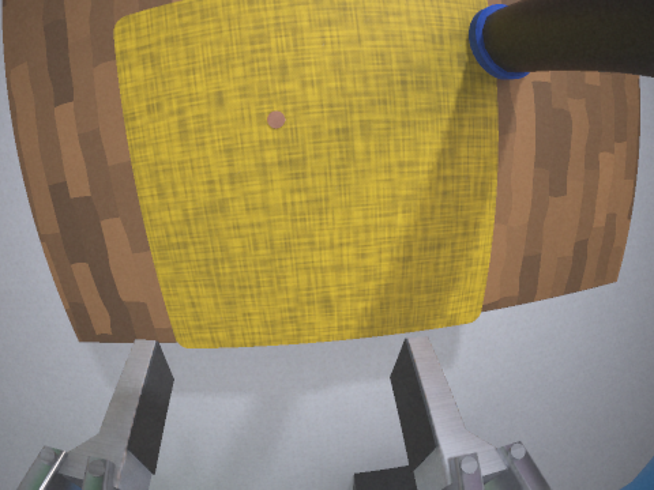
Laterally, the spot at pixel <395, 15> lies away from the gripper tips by 4.9 inches right.
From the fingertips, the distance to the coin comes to 11.6 inches.
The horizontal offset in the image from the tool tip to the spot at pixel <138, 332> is 7.9 inches left.
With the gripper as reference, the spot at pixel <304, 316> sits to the right.
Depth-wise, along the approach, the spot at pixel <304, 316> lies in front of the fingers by 9.4 inches.
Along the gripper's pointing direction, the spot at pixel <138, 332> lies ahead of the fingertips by 9.4 inches.
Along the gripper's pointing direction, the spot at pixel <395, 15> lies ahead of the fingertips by 12.6 inches.
